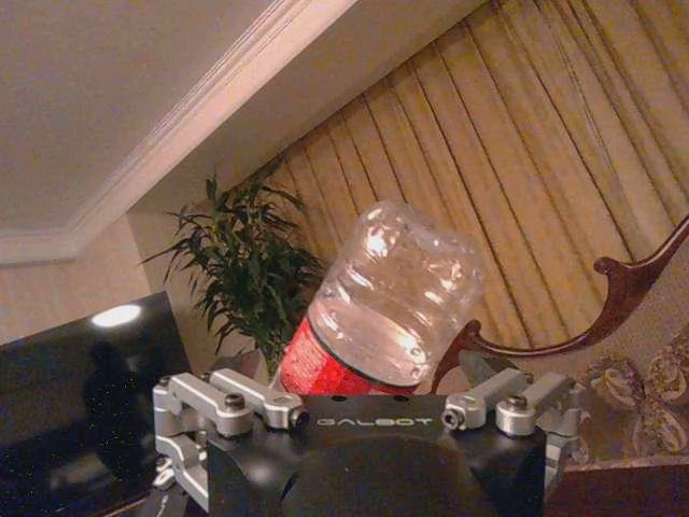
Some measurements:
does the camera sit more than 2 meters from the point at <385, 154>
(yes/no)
Yes
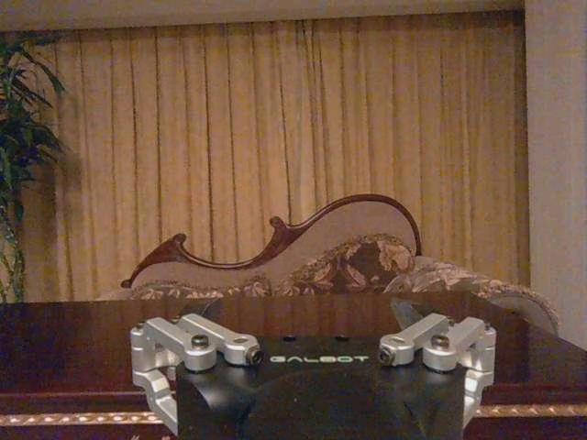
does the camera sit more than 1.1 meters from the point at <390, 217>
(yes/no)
Yes
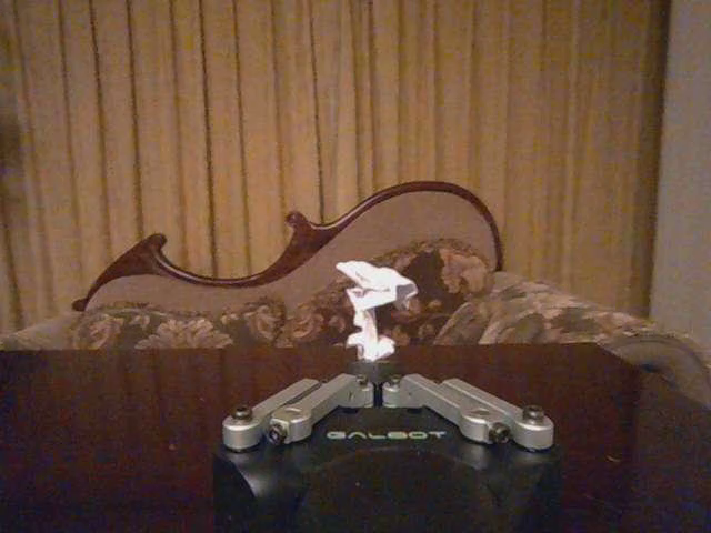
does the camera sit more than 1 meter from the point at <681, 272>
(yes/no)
Yes
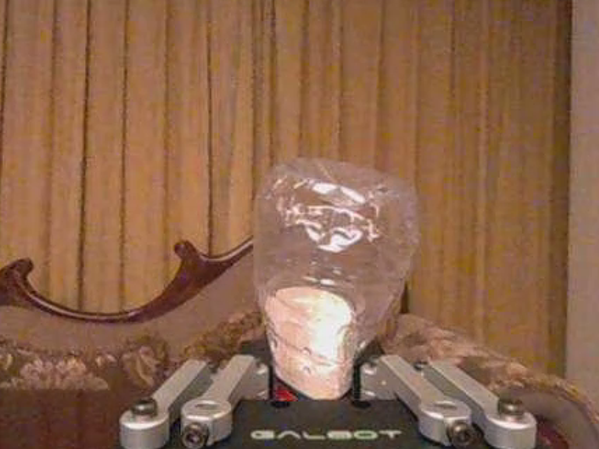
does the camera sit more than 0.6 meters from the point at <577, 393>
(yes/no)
Yes
